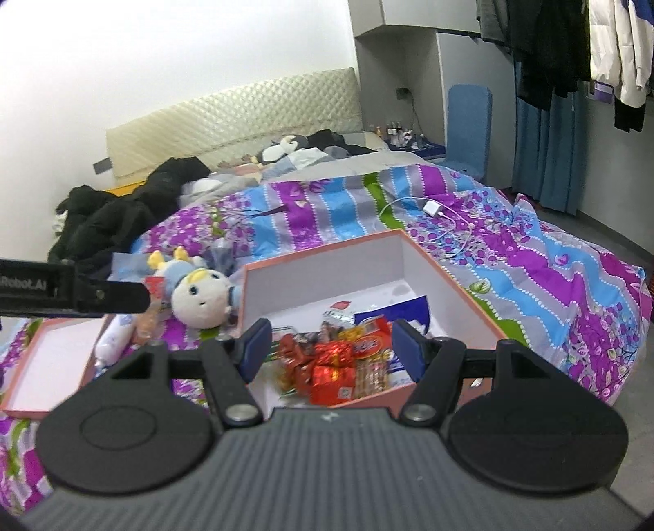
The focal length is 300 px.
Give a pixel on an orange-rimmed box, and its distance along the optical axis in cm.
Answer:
[323, 250], 57.7 cm

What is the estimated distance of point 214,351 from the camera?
84mm

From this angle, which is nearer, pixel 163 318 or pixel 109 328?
pixel 109 328

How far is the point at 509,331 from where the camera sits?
426mm

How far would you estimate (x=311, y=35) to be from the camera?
1.771 metres

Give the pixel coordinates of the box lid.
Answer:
[49, 363]

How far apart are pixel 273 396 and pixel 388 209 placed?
25.30 inches

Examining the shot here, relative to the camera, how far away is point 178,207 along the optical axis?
1085 millimetres

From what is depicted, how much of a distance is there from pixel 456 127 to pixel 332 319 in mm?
1712

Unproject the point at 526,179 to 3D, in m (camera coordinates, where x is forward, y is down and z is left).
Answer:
(2.078, -0.604, -1.607)

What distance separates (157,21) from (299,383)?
241.1cm

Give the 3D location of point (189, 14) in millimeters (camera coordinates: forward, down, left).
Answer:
(1460, -1687, 998)

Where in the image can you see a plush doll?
(200, 300)

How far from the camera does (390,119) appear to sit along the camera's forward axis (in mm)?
2130

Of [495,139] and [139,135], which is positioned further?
[495,139]

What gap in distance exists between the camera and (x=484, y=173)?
5.284ft

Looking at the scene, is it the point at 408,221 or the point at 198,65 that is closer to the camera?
the point at 408,221

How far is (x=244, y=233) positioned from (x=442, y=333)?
567mm

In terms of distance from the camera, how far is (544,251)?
57.8 cm

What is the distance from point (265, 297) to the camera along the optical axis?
1.943 ft
